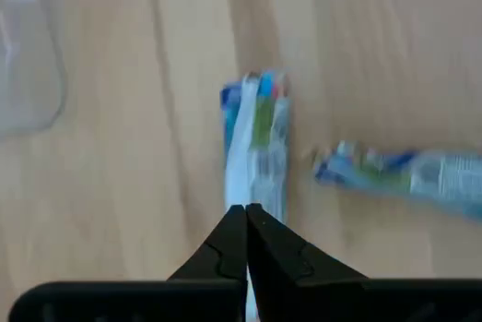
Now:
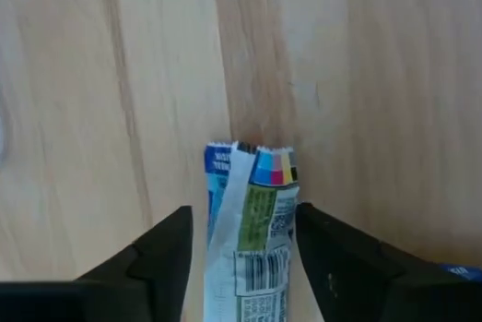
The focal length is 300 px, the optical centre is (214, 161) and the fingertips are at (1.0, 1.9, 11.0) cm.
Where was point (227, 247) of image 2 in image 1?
[242, 149]
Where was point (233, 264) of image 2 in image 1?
[248, 162]
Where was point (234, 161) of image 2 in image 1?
[244, 91]
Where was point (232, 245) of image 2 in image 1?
[247, 147]
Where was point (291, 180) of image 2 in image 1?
[283, 97]
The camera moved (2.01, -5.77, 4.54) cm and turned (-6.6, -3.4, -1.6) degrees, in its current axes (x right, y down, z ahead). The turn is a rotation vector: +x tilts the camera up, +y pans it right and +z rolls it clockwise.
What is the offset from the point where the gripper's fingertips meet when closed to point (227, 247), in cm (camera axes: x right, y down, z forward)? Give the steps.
Match in image 1: (242, 149)
Lens distortion: small
Corrected for the turn = (242, 149) rotated by (6.6, 3.4, 1.6) degrees = (261, 115)
Disparity in y = 115 - 247 = -132 px
Pixels from centre = 115 - 161 = -46 px
Depth = (focal length * move down - pixels from centre * move ahead) / disparity = (300 * (-5.77) - (-46) * 4.54) / (-132) = (-1731 - (-208.84)) / (-132) = -1522.16 / (-132) = 11.5 cm
Right of the camera = (x - centre x) * depth / focal length = (227 - 214) * 11.5 / 300 = 0.5 cm
Down from the camera = (y - centre y) * depth / focal length = (247 - 161) * 11.5 / 300 = 3.3 cm
Offset = (right, down, depth) - fingertips = (0.5, 3.3, 11.5) - (1.0, 1.9, 11.0) = (-0.5, 1.4, 0.5) cm
Between the fingers? maybe
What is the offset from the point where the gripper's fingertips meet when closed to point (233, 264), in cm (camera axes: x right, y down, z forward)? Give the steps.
Match in image 1: (248, 162)
Lens distortion: small
Corrected for the turn = (248, 162) rotated by (6.6, 3.4, 1.6) degrees = (267, 128)
Disparity in y = 128 - 264 = -136 px
Pixels from centre = 128 - 161 = -33 px
Depth = (focal length * move down - pixels from centre * move ahead) / disparity = (300 * (-5.77) - (-33) * 4.54) / (-136) = (-1731 - (-149.82)) / (-136) = -1581.18 / (-136) = 11.6 cm
Right of the camera = (x - centre x) * depth / focal length = (233 - 214) * 11.6 / 300 = 0.7 cm
Down from the camera = (y - centre y) * depth / focal length = (264 - 161) * 11.6 / 300 = 4.0 cm
Offset = (right, down, depth) - fingertips = (0.7, 4.0, 11.6) - (1.0, 1.9, 11.0) = (-0.3, 2.1, 0.6) cm
Between the fingers? no
